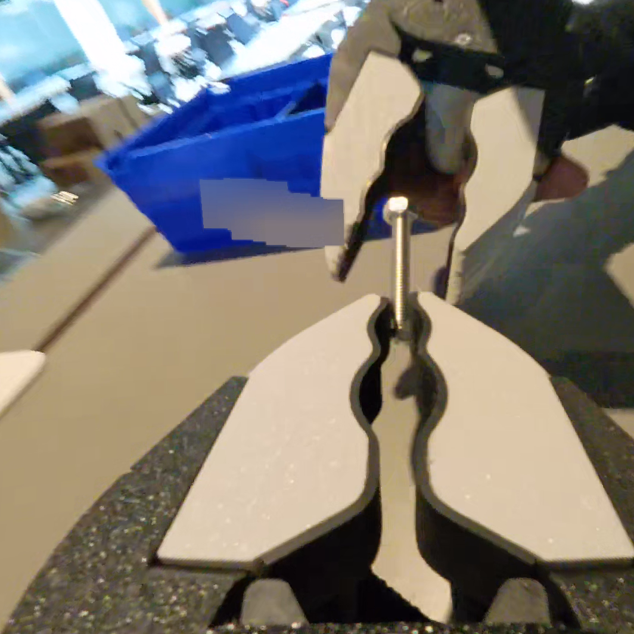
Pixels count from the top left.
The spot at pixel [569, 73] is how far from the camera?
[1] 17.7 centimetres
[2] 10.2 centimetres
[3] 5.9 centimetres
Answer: [1]
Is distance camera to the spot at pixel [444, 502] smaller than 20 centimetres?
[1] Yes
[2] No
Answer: [1]
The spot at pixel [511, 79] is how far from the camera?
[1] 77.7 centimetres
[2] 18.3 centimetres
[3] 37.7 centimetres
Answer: [2]
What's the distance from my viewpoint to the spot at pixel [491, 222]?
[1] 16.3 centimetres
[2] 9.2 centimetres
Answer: [1]
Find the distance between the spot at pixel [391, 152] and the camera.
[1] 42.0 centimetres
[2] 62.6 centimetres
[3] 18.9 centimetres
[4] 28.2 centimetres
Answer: [3]
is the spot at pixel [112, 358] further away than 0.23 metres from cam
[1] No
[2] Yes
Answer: [2]
